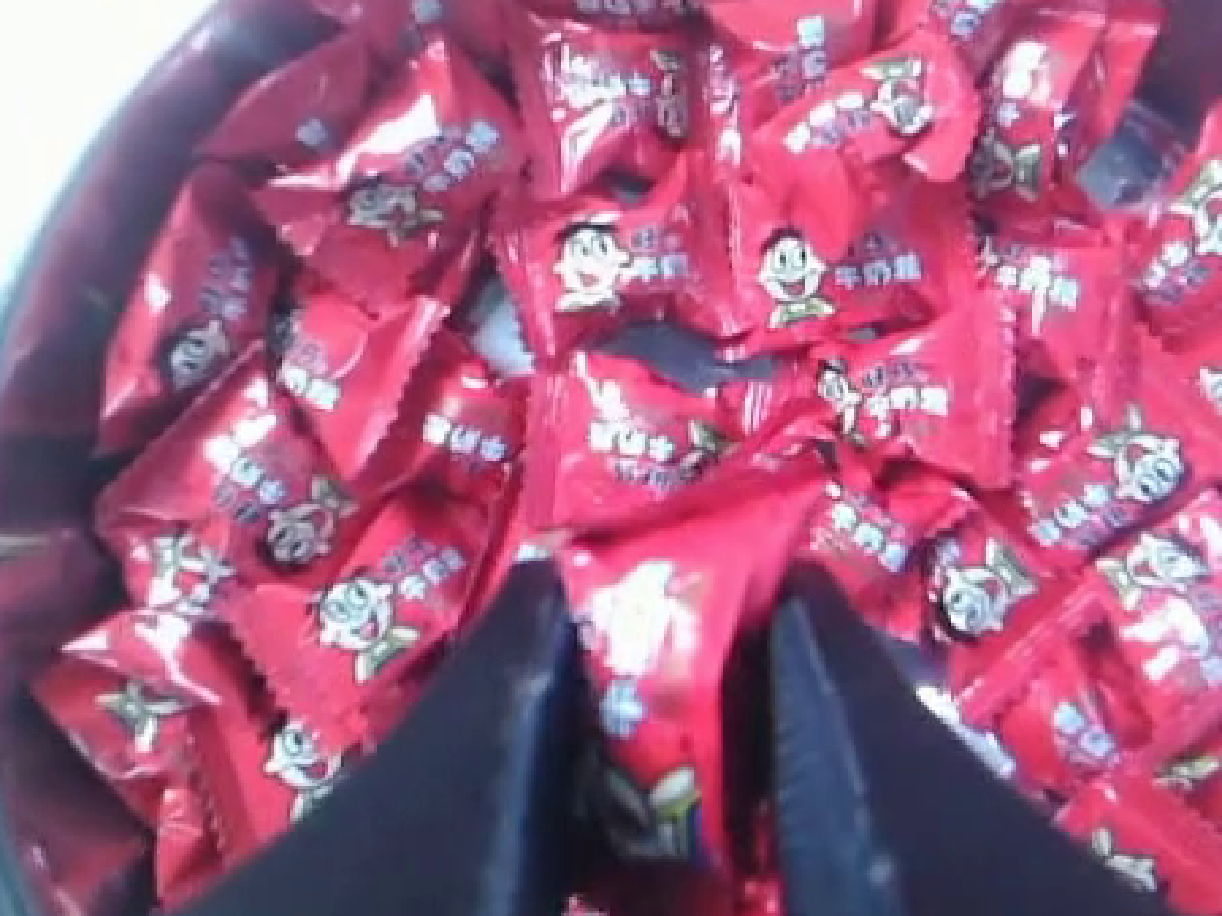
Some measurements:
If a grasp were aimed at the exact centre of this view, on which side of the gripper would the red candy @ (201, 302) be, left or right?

left

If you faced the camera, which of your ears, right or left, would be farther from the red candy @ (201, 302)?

left

